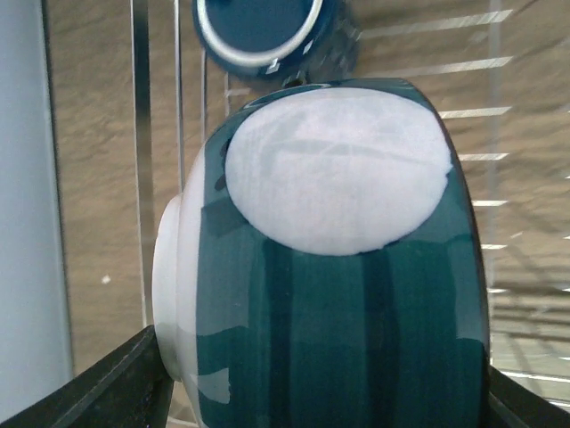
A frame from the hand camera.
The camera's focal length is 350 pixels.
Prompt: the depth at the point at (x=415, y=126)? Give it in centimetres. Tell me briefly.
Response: I'd estimate 6.6 cm.

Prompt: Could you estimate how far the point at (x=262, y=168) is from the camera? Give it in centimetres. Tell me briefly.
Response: Somewhere near 6.7 cm.

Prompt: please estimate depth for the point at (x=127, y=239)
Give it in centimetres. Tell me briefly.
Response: Maybe 35.2 cm.

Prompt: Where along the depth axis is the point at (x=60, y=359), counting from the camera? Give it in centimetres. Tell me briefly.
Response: The point at (x=60, y=359) sits about 43.6 cm away.

